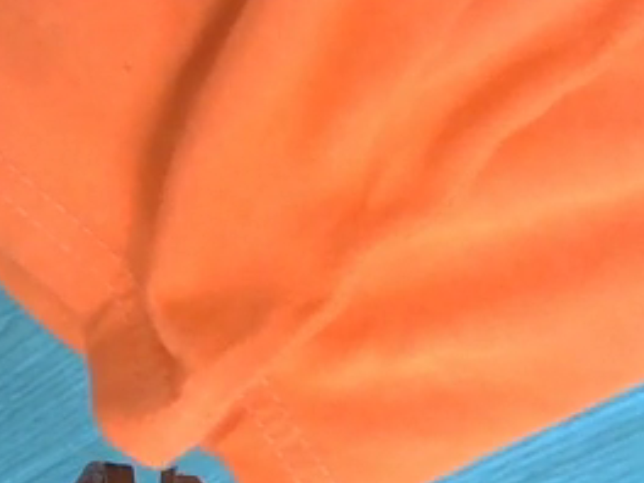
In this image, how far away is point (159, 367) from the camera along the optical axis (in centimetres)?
19.0

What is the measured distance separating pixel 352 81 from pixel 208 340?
0.185 ft

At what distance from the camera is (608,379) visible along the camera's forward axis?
0.201 m

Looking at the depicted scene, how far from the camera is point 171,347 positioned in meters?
0.188

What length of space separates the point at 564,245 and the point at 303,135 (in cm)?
5.3

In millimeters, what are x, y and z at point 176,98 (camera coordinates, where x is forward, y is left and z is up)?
(173, 26, 25)

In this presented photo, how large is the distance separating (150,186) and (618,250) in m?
0.087

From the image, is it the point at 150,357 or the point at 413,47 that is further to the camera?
the point at 150,357

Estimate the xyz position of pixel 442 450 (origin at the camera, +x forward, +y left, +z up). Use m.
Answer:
(0.207, -0.025, -0.045)

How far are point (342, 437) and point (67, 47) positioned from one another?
0.097 m

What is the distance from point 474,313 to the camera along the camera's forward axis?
195 millimetres

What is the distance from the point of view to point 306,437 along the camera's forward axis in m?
0.203

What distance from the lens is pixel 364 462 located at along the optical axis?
206 mm

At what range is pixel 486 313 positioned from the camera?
0.639ft

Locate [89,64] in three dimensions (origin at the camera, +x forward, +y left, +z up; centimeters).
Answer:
(17.0, 4.1, 3.1)

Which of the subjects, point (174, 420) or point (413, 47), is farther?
point (174, 420)

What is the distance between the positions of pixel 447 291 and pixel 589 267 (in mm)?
26

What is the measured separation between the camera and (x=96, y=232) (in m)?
0.186

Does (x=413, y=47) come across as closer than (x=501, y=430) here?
Yes

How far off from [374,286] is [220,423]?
0.043 meters

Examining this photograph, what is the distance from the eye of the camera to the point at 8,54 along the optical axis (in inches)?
6.61
